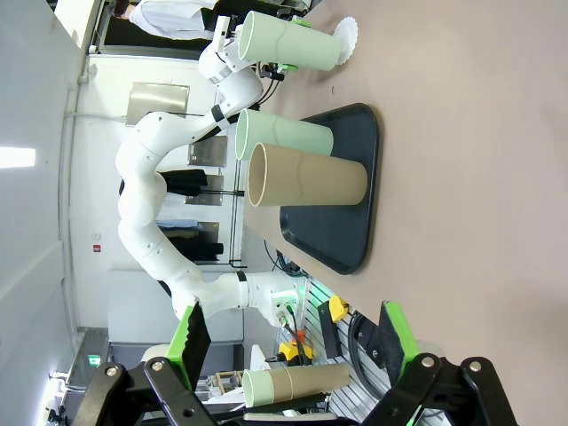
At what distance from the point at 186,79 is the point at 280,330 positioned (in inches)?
153.34

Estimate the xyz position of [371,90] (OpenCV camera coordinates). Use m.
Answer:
(0.130, -0.200, 0.444)

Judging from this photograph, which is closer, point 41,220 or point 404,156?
point 404,156

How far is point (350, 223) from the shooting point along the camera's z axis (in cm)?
49.2

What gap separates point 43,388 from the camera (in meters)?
2.461

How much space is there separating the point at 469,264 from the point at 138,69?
4555mm

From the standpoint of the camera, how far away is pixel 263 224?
90.5 cm

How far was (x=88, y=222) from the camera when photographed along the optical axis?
3.784 metres

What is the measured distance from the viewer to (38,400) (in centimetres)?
223.2

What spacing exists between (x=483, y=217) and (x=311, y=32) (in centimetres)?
41.9

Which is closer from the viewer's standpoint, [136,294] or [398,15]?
[398,15]

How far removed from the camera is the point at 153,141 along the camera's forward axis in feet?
2.153

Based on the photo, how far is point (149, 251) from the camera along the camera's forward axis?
78.9 centimetres

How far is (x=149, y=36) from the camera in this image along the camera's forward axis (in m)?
3.730

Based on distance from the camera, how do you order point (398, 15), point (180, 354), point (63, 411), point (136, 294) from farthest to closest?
point (136, 294)
point (63, 411)
point (398, 15)
point (180, 354)

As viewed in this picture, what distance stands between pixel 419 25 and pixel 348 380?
29.70 inches

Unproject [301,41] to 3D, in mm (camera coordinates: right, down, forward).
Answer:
(28, -306, 482)

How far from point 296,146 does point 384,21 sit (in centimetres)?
24.9

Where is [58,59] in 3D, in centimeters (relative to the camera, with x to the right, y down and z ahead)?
(-245.6, -176.6, 253.5)

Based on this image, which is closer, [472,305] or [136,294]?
[472,305]

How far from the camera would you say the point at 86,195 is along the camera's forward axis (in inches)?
146.49

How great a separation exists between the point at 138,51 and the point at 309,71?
4.220 meters

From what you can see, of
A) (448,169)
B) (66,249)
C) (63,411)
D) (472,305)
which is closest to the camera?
(472,305)
